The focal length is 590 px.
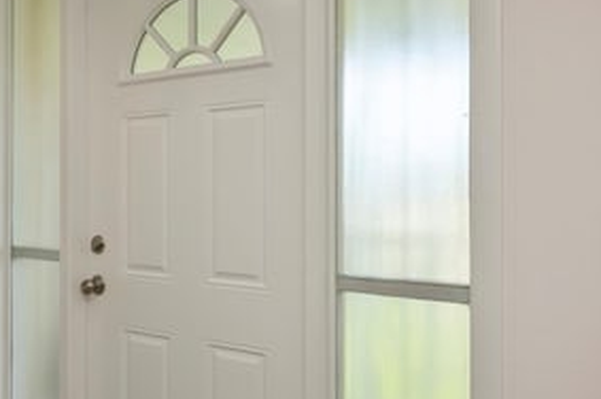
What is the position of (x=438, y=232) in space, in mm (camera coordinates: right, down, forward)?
(345, 81, 1521)

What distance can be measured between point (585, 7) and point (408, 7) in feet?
1.40

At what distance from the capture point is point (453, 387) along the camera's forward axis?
1511 mm

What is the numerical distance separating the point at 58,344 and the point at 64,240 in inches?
16.9

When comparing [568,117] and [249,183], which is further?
[249,183]

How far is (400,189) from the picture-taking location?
1.57 meters

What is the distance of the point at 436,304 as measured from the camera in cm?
153

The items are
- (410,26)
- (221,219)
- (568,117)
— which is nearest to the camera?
(568,117)

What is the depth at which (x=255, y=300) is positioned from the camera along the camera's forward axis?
178 cm

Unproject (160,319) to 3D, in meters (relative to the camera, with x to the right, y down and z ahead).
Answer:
(-0.48, 0.40, 1.96)

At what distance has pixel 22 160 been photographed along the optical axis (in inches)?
90.5

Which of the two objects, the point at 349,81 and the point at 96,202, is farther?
the point at 96,202

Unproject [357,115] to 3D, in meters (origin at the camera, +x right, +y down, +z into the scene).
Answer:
(0.15, -0.23, 1.62)

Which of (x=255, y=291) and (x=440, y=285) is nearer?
(x=440, y=285)

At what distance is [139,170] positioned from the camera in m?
1.99

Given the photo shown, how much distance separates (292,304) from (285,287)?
5cm

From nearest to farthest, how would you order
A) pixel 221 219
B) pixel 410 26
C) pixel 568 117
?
pixel 568 117, pixel 410 26, pixel 221 219

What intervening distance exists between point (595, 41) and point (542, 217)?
392 millimetres

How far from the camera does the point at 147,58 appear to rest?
6.48ft

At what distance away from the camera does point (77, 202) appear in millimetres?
2059

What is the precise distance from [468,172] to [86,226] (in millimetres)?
1342

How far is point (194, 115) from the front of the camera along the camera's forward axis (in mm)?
1868

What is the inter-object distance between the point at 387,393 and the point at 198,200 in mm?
803
